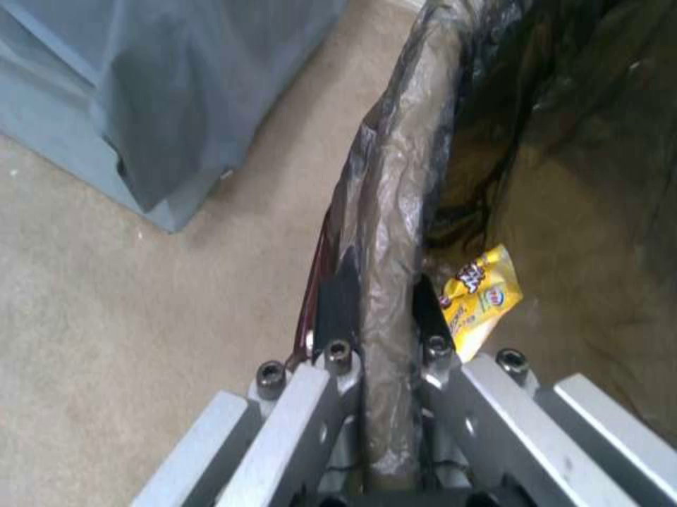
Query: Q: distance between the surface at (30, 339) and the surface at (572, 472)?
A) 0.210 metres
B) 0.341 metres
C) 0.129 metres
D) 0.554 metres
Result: D
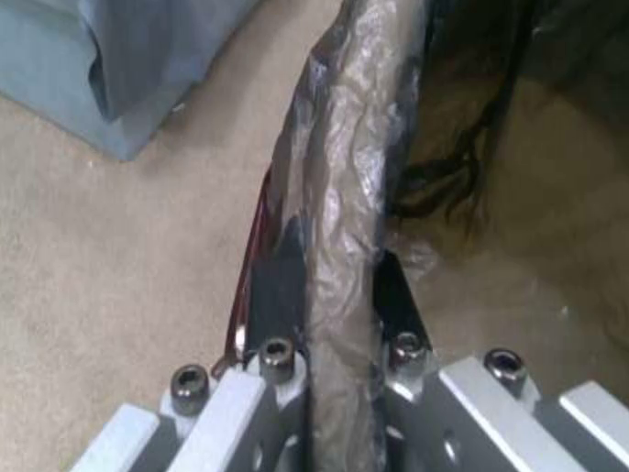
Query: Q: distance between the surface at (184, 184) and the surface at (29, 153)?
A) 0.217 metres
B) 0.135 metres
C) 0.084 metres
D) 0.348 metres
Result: A
